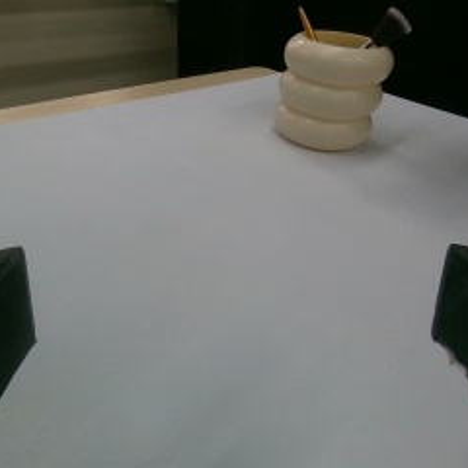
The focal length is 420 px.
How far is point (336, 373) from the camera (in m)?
0.21
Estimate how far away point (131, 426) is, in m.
0.18
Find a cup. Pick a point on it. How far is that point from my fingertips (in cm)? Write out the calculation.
Where the fingertips would meet: at (225, 262), depth ≈ 11.4 cm
Cup: at (336, 73), depth ≈ 38.1 cm
Forward = object depth - fingertip depth = 38.1 - 11.4 = 26.7 cm
Right of the fingertips ≈ 12.3 cm
Down from the fingertips ≈ -15.3 cm
Distance = sqrt(forward^2 + right^2 + down^2) = sqrt(26.7^2 + 12.3^2 + (-15.3)^2) = 33.1 cm
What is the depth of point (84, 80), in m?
1.66
